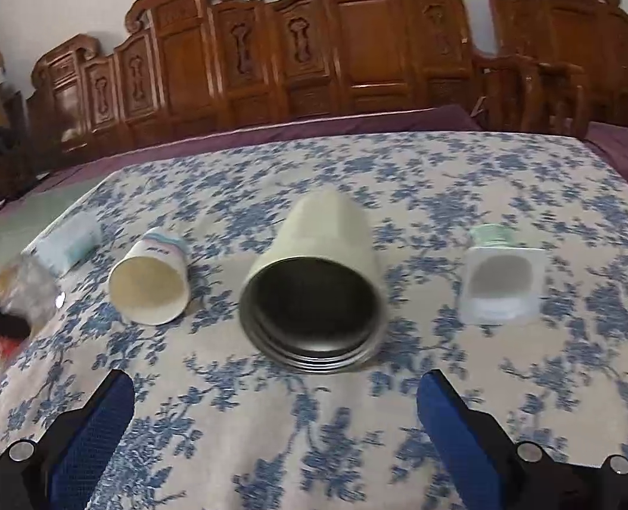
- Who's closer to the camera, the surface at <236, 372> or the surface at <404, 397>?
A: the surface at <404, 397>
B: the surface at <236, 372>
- A
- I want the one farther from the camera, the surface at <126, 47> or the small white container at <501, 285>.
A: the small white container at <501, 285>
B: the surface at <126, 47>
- B
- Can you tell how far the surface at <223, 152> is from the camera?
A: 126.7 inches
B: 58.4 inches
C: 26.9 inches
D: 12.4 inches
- C
